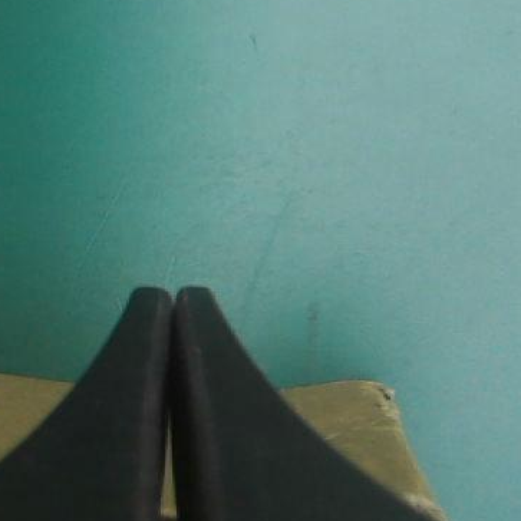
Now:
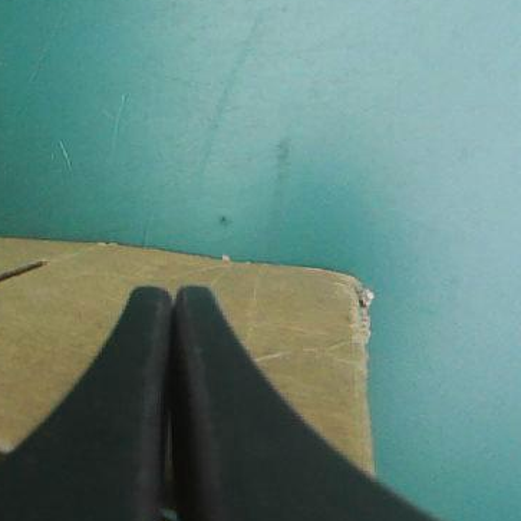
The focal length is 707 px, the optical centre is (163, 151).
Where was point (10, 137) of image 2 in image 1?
[72, 289]
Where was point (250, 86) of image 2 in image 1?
[283, 255]
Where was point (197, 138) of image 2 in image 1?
[236, 298]
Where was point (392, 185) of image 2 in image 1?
[406, 347]
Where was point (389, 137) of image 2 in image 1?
[402, 304]
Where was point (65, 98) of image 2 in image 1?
[121, 257]
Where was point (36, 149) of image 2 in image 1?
[94, 302]
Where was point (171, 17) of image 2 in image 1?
[215, 193]
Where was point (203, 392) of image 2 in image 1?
on the gripper
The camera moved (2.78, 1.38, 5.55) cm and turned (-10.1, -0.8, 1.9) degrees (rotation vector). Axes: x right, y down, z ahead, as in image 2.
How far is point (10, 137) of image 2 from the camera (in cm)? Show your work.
In image 1: (72, 289)
Lens distortion: small
Corrected for the turn = (72, 289) rotated by (10.1, 0.8, -1.9) degrees = (86, 165)
Shift in x = 86 - 10 = 76 px
Pixels from centre = 86 - 163 = -77 px
Depth = (focal length * move right - pixels from centre * move ahead) / shift = (707 * 2.78 - (-77) * 5.55) / 76 = (1965.46 - (-427.35)) / 76 = 2392.81 / 76 = 31.5 cm
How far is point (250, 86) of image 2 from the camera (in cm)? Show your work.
In image 1: (283, 255)
Lens distortion: small
Corrected for the turn = (283, 255) rotated by (10.1, 0.8, -1.9) degrees = (293, 126)
Shift in x = 293 - 250 = 43 px
Pixels from centre = 293 - 163 = 130 px
Depth = (focal length * move right - pixels from centre * move ahead) / shift = (707 * 2.78 - 130 * 5.55) / 43 = (1965.46 - 721.5) / 43 = 1243.96 / 43 = 28.9 cm
